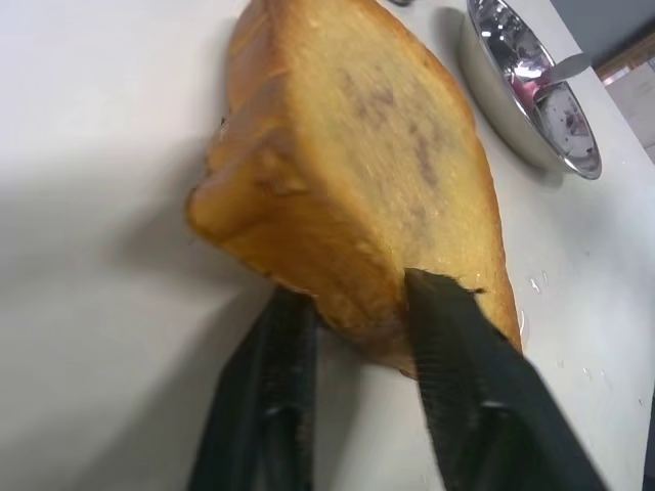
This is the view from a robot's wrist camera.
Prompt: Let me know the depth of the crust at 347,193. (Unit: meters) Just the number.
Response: 0.083

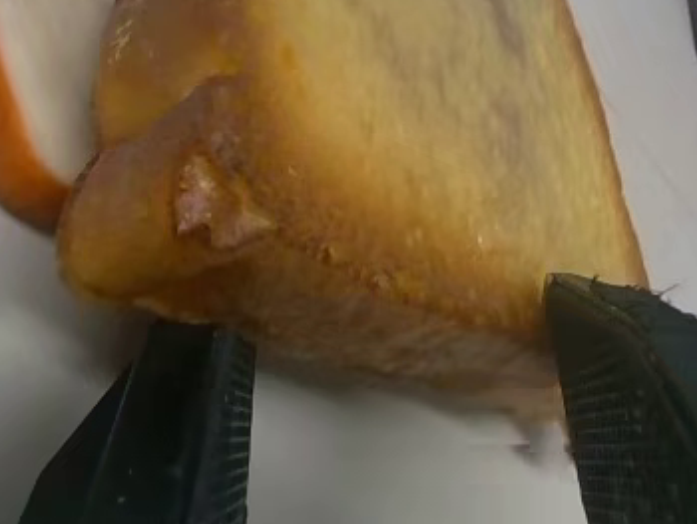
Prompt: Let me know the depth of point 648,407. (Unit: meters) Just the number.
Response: 0.075

